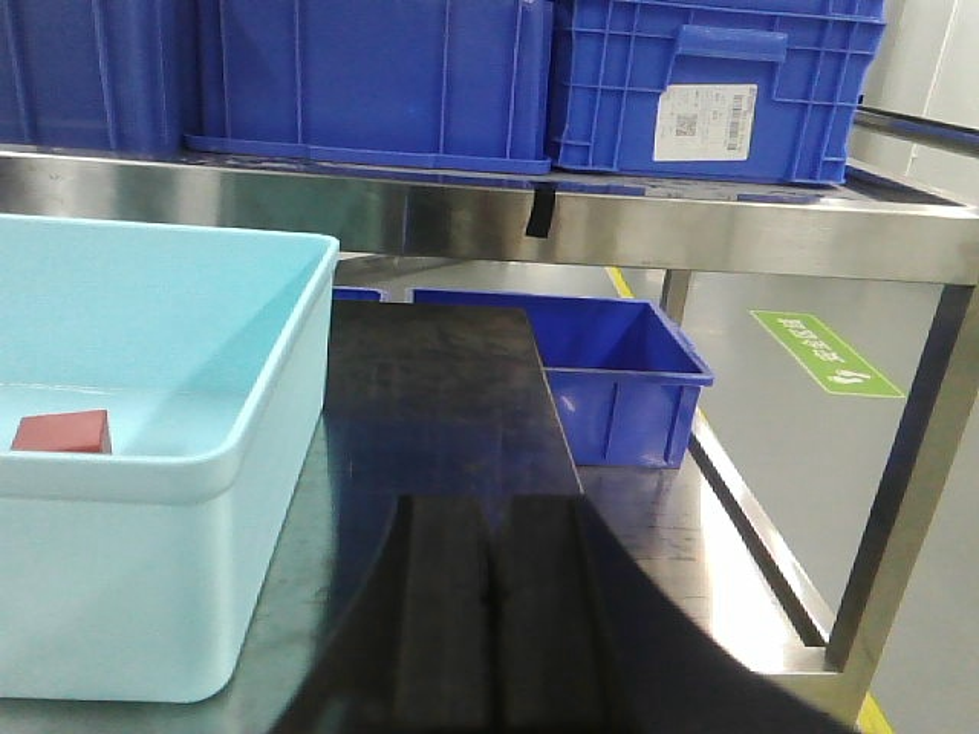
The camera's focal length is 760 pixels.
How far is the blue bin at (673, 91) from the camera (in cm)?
74.3
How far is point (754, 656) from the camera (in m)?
0.952
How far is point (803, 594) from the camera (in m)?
0.970
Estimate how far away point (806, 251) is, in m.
0.618
